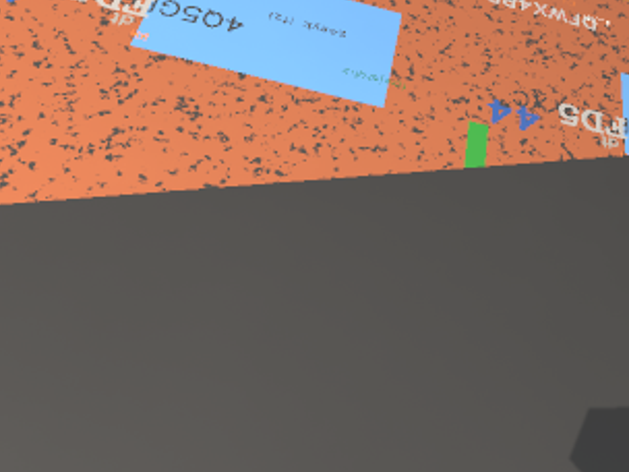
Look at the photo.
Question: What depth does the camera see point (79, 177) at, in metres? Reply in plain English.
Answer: It's about 0.304 m away.

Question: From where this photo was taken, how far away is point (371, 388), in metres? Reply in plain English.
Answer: Around 0.265 m.

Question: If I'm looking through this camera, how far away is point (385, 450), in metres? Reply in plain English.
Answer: The depth is 0.253 m.

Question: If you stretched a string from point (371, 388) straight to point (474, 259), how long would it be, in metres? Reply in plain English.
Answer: Approximately 0.066 m.

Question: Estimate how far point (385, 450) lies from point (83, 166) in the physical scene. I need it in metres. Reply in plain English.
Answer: Estimated: 0.140 m.

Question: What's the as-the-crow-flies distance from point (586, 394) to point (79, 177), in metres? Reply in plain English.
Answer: I get 0.183 m.

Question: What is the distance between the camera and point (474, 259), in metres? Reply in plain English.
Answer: I'd say 0.300 m.

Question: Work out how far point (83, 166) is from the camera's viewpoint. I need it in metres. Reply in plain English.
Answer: 0.307 m, roughly.

